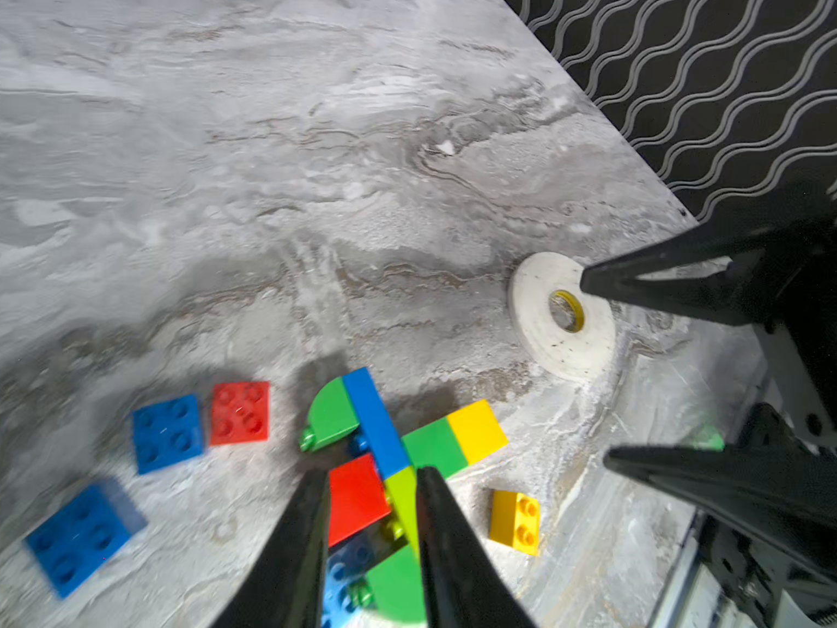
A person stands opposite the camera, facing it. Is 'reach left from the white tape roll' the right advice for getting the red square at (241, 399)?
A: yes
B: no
B: no

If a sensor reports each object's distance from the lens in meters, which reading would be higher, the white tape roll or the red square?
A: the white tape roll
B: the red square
A: the white tape roll

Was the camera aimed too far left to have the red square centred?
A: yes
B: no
B: no

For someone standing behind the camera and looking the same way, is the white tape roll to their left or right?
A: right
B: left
A: right

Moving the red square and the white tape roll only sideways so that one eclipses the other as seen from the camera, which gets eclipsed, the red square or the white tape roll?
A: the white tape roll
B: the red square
A: the white tape roll

